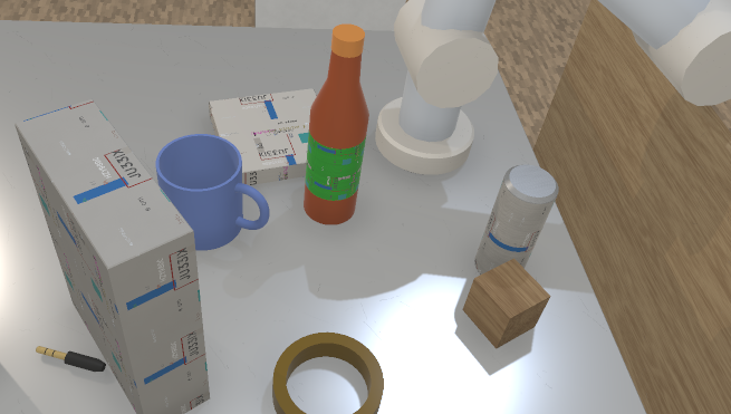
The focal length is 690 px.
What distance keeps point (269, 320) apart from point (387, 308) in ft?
0.396

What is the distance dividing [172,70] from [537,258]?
54.3cm

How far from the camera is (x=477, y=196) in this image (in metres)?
0.831

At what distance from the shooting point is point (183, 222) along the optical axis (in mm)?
452

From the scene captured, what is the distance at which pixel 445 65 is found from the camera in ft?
2.417

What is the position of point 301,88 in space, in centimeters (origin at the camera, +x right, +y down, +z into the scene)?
(-8.8, -16.3, 93.9)

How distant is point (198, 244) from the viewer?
0.719 m

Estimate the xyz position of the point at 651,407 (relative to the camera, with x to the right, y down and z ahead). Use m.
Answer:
(0.387, 0.272, 0.939)

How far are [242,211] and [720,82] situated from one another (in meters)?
0.503

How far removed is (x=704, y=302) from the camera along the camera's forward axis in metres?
0.826

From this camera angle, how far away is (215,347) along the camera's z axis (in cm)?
64.8

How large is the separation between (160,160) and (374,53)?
43.6 cm

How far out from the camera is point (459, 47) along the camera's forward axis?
72.3cm

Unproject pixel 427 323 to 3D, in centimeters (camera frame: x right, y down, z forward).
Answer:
(6.3, 11.7, 69.6)

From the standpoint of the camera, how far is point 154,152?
820 mm

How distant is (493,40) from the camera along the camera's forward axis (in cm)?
248.8
